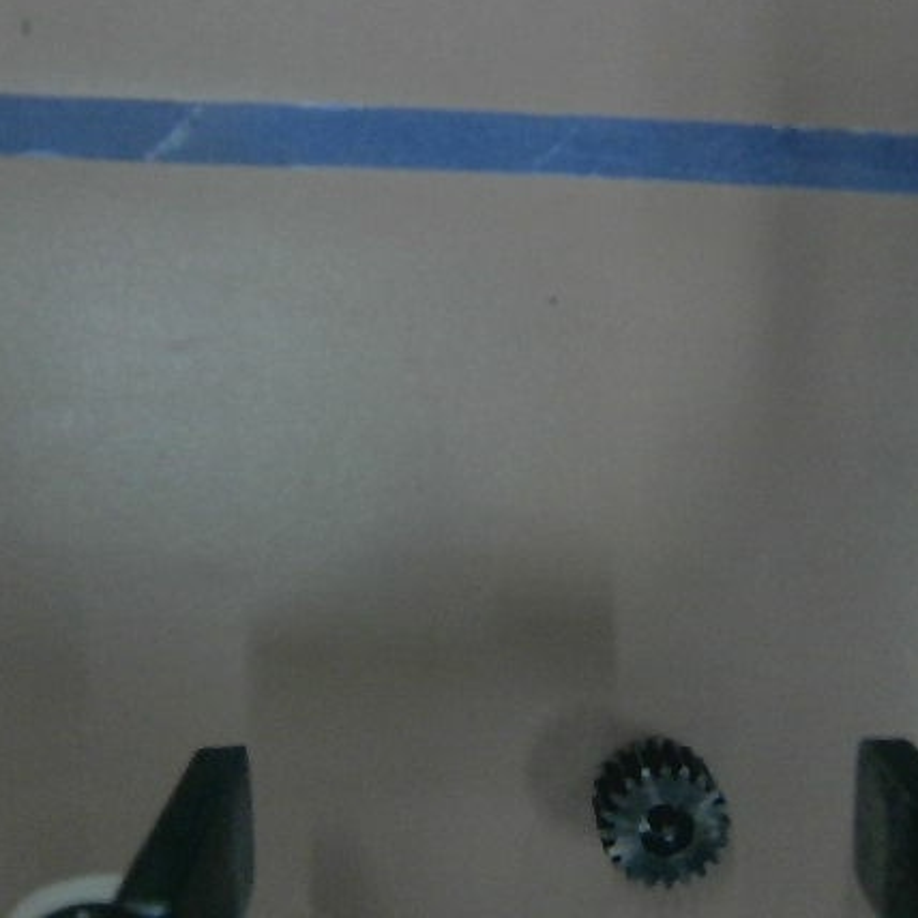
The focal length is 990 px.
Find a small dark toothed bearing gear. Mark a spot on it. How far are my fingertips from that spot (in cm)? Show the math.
Where the fingertips would meet: at (546, 763), depth ≈ 16.0 cm
Small dark toothed bearing gear: at (657, 801), depth ≈ 16.6 cm
Ahead = object depth − fingertip depth = 16.6 − 16.0 = 0.6 cm
Right of the fingertips ≈ 1.9 cm
Down from the fingertips ≈ 0.8 cm
Distance = √(ahead² + right² + down²) = √(0.6² + 1.9² + 0.8²) = 2.1 cm
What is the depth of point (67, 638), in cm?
17.0
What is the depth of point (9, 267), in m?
0.164
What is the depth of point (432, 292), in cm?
16.6
